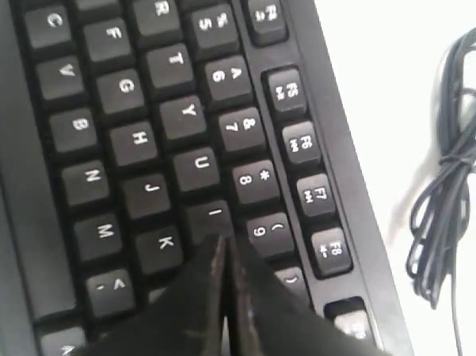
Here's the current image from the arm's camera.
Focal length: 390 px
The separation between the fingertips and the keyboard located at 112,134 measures 6.4 cm.
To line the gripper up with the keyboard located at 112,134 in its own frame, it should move 3.9 cm to the left and 3.9 cm up.
